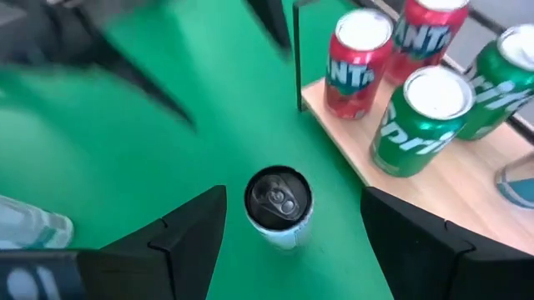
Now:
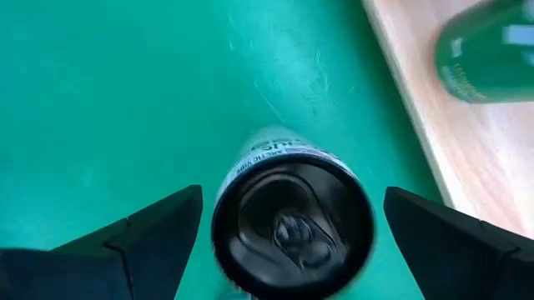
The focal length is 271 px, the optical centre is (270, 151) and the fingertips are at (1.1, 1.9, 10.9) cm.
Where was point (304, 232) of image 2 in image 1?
[284, 198]
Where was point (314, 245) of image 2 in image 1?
[287, 202]
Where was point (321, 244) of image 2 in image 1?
[290, 202]
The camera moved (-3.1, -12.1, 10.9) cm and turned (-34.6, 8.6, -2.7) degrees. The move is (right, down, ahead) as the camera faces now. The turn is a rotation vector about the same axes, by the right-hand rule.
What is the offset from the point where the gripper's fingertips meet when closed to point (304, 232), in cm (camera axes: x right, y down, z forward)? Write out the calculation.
Match in image 1: (284, 198)
Lens distortion: small
Without the rotation = (284, 198) rotated by (34.6, -8.6, 2.7) degrees = (243, 25)
Shift in y = 25 - 232 = -207 px
Pixels from centre = 25 - 151 = -126 px
Depth = (focal length × move down - pixels from centre × move ahead) / shift = (271 × (-12.1) - (-126) × 10.9) / (-207) = (-3279.1 - (-1373.4)) / (-207) = -1905.7 / (-207) = 9.2 cm
Right of the camera = (x - centre x) × depth / focal length = (304 - 270) × 9.2 / 271 = 1.2 cm
Down from the camera = (y - centre y) × depth / focal length = (232 - 151) × 9.2 / 271 = 2.7 cm
Offset = (right, down, depth) - fingertips = (1.2, 2.7, 9.2) - (1.1, 1.9, 10.9) = (0.1, 0.8, -1.7) cm
If I closed now, would that point be between the fingertips? yes
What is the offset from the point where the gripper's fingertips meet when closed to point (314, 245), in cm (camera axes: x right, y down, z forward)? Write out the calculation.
Match in image 1: (287, 202)
Lens distortion: small
Without the rotation = (287, 202) rotated by (34.6, -8.6, 2.7) degrees = (246, 30)
Shift in y = 30 - 245 = -215 px
Pixels from centre = 30 - 151 = -121 px
Depth = (focal length × move down - pixels from centre × move ahead) / shift = (271 × (-12.1) - (-121) × 10.9) / (-215) = (-3279.1 - (-1318.9)) / (-215) = -1960.2 / (-215) = 9.1 cm
Right of the camera = (x - centre x) × depth / focal length = (314 - 270) × 9.1 / 271 = 1.5 cm
Down from the camera = (y - centre y) × depth / focal length = (245 - 151) × 9.1 / 271 = 3.2 cm
Offset = (right, down, depth) - fingertips = (1.5, 3.2, 9.1) - (1.1, 1.9, 10.9) = (0.4, 1.3, -1.8) cm
If I closed now, would that point be between the fingertips? yes
